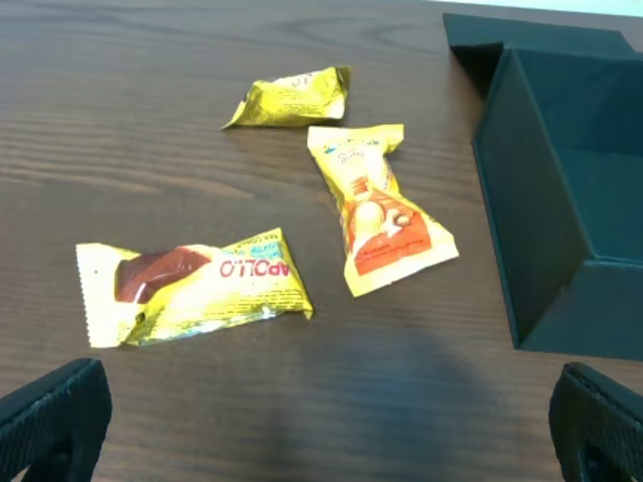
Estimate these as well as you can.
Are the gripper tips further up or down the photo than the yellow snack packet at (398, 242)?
Down
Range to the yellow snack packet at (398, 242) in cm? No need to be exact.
27cm
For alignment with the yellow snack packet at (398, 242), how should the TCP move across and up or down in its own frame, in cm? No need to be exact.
Right: 4cm, down: 6cm
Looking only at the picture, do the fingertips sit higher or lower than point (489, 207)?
Lower
